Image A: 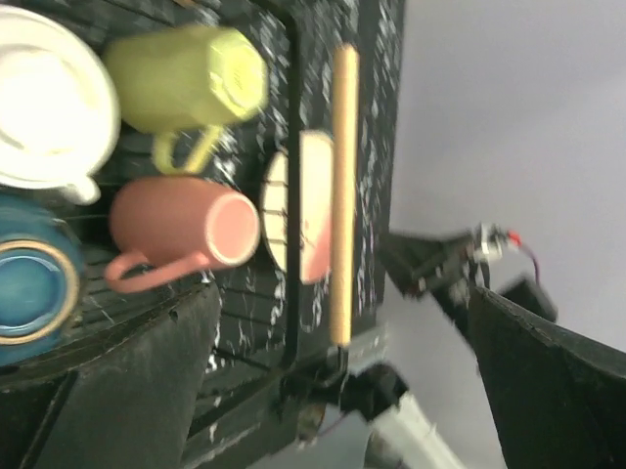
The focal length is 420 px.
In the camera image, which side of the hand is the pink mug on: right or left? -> Left.
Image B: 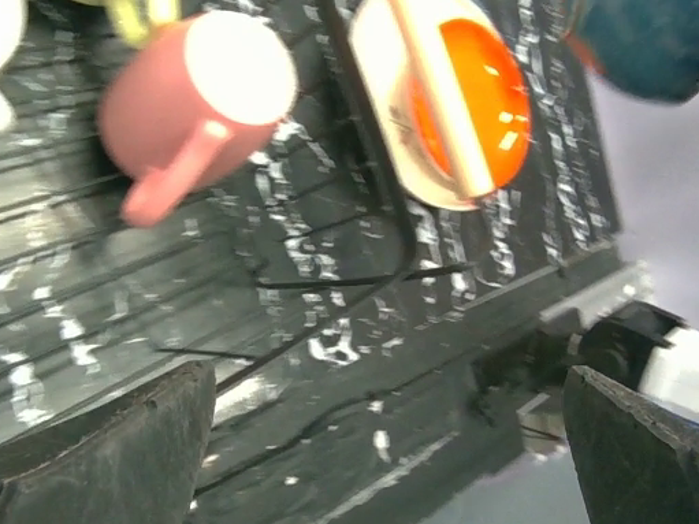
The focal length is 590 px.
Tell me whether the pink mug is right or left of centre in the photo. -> Left.
